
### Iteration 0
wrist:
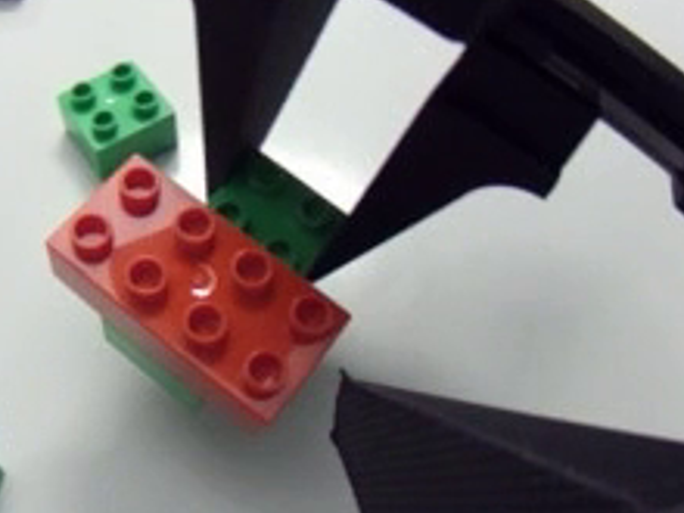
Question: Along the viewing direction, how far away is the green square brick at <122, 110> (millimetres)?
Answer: 227

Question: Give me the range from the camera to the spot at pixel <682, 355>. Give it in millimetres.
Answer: 233

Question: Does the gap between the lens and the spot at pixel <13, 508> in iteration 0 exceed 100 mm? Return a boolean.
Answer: True

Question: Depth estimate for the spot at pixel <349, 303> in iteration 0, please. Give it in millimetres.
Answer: 225


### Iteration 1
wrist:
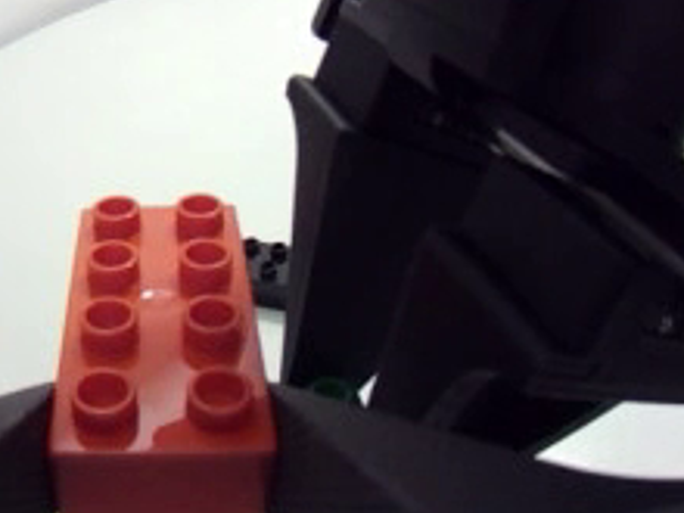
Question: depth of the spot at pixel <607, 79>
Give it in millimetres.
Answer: 89

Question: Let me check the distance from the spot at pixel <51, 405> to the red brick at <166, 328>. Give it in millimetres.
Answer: 24

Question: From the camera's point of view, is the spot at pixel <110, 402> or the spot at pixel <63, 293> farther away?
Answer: spot at pixel <63, 293>


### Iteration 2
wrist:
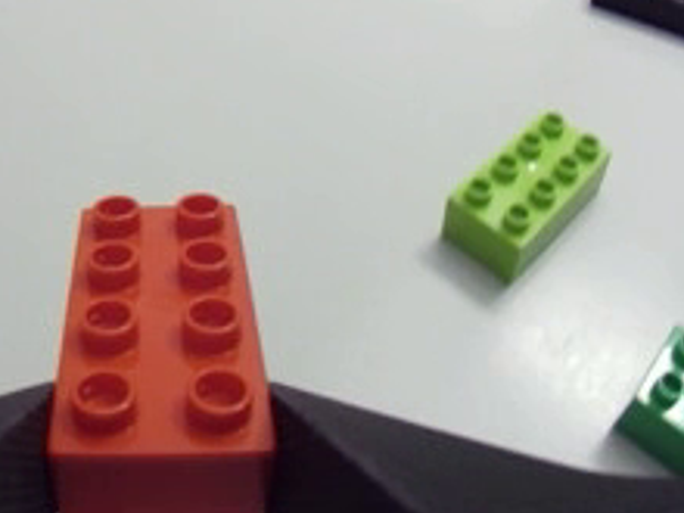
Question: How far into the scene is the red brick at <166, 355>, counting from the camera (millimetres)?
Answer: 105

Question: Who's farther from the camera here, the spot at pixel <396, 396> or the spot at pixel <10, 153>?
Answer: spot at pixel <10, 153>

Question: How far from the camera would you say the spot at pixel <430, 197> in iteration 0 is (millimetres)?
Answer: 151

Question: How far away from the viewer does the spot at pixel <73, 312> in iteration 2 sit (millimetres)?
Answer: 108

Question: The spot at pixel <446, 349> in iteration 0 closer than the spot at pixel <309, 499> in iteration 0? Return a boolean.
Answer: False

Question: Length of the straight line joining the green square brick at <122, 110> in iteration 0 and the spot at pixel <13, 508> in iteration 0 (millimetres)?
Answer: 134

